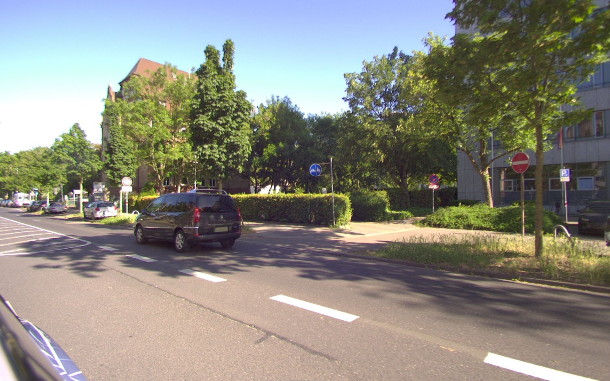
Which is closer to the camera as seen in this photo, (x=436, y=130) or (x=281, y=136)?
(x=436, y=130)

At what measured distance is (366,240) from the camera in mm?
12011

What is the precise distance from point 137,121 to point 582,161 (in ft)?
122

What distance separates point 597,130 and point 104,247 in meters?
37.6

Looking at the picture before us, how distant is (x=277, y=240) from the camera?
1257cm

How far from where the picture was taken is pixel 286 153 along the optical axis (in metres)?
34.7

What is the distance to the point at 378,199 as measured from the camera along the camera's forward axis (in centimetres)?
2005

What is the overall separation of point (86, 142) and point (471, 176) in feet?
115

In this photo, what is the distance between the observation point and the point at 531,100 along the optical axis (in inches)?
304

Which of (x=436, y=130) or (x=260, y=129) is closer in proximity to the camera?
(x=436, y=130)

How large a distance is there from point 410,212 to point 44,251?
22043 millimetres

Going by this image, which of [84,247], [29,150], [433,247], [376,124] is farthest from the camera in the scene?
[29,150]

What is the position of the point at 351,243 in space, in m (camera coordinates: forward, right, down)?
(11.06, 1.78, 1.85)

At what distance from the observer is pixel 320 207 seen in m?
15.8

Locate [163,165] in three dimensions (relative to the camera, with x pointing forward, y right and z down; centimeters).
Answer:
(3459, -1489, -249)

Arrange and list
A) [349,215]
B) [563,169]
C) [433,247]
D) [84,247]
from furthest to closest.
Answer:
[563,169] > [349,215] > [84,247] > [433,247]

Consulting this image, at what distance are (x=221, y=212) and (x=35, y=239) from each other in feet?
29.5

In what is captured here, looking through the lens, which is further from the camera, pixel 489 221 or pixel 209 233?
pixel 489 221

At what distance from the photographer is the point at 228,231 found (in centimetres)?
830

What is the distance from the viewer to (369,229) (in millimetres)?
16341

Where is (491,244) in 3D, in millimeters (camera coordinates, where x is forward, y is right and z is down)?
(8108, 4889, 1377)

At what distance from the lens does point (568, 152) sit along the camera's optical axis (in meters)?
24.6

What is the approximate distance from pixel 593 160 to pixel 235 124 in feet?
87.5
